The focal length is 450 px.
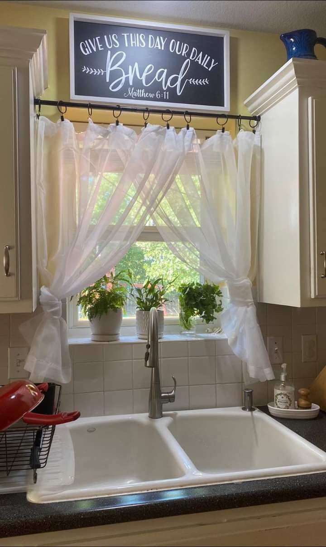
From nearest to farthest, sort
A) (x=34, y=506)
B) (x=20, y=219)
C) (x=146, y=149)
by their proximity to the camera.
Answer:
(x=34, y=506) → (x=20, y=219) → (x=146, y=149)

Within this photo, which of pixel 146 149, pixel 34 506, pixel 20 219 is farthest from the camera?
pixel 146 149

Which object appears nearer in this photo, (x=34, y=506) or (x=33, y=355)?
(x=34, y=506)

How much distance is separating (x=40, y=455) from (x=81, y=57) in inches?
60.2

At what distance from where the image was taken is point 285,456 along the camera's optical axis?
162 cm

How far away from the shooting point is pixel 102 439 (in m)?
1.75

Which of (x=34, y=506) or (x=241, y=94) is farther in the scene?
(x=241, y=94)

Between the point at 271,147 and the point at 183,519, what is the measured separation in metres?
1.42

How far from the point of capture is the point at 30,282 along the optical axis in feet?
4.92

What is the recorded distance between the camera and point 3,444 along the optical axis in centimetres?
150

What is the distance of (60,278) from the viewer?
1702 millimetres

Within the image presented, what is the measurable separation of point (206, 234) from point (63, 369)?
2.55 ft

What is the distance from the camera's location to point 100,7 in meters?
1.88

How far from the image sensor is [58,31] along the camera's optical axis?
1868mm

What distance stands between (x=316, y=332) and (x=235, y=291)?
481 millimetres

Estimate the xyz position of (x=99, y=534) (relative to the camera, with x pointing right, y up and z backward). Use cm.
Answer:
(-16, -66, -115)

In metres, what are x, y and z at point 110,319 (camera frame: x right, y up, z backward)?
(-0.22, -0.19, -1.89)

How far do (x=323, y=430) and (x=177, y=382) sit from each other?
0.60 m

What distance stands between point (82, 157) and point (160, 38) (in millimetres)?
647

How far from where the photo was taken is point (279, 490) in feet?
4.01

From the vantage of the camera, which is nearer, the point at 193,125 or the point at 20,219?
the point at 20,219

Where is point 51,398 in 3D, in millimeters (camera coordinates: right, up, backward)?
(-395, -442, -1596)

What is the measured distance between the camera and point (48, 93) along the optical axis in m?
1.85
